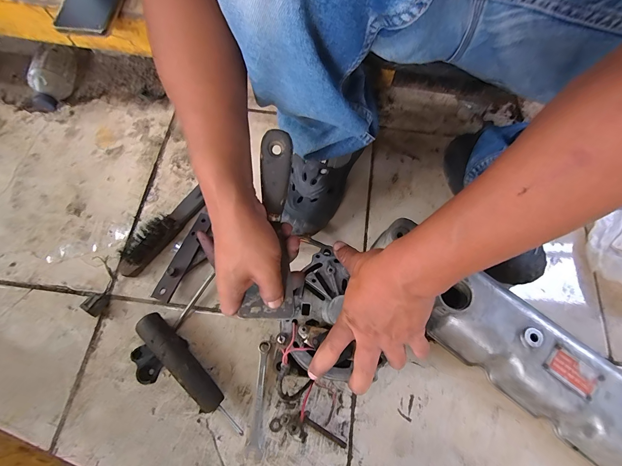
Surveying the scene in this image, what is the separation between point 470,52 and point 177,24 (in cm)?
32.6

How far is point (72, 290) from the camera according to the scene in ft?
1.610

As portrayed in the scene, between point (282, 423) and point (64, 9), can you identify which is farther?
point (64, 9)

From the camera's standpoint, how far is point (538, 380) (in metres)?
0.389

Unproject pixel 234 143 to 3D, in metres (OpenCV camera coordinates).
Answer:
(-0.069, -0.081, 0.274)

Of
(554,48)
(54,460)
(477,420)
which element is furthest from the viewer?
(477,420)

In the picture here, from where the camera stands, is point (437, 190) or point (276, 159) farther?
point (437, 190)

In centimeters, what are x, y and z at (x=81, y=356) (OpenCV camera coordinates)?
(-34.0, 18.5, 45.2)

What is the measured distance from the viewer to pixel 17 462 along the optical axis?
0.951ft

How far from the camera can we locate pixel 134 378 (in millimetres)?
441

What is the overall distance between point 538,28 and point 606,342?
503mm

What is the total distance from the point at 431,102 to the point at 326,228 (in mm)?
373

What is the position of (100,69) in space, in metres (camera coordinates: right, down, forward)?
(-0.440, -0.343, 0.651)

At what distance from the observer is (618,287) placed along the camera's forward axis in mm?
505

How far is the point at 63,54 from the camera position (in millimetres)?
600

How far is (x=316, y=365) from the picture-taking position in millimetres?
293

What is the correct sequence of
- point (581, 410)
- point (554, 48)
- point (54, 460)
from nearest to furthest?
1. point (554, 48)
2. point (54, 460)
3. point (581, 410)

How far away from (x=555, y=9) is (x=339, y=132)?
0.727 feet

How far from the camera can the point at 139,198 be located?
55.6 cm

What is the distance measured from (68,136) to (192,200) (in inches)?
11.71

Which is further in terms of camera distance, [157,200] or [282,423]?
[157,200]

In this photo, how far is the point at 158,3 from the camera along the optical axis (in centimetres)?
24.6

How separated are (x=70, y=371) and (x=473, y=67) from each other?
2.314 feet
